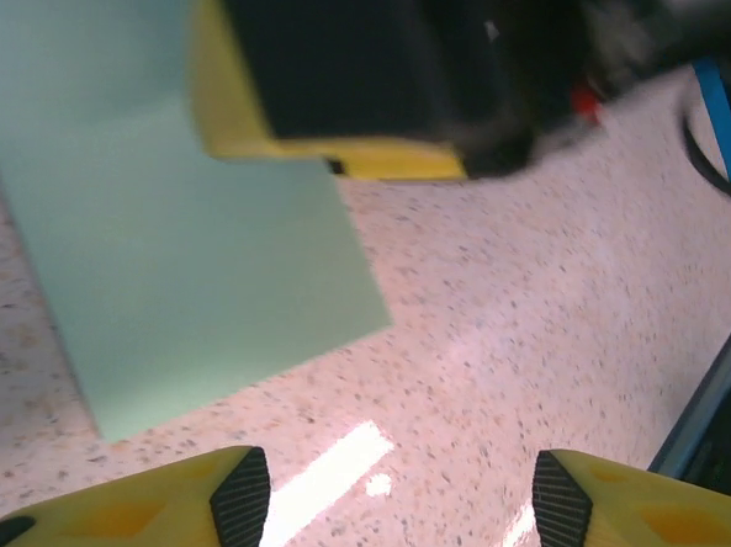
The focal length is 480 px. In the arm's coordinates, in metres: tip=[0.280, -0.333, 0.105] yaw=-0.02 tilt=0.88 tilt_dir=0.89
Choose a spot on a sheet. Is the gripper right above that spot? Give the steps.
Sheet: at (184, 271)
Going straight down, the gripper lands at: (243, 430)
Offset right in the picture ≈ -0.024 m
Offset up in the picture ≈ 0.054 m
Picture right, in the arm's axes = (cos(yaw), sin(yaw)) = (cos(-0.02), sin(-0.02)) = (1.000, -0.020)
Picture up, in the arm's axes = (-sin(yaw), cos(yaw)) = (0.020, 1.000)
Move = offset right * picture right + offset up * picture up = -0.024 * (1.000, -0.020) + 0.054 * (0.020, 1.000) = (-0.023, 0.054) m
New position = tip + move = (0.280, -0.333) + (-0.023, 0.054) = (0.257, -0.279) m
Distance to move = sqrt((-0.023)^2 + 0.054^2) = 0.059 m
Lined up (within 0.02 m)? 0.059 >= 0.02, so no
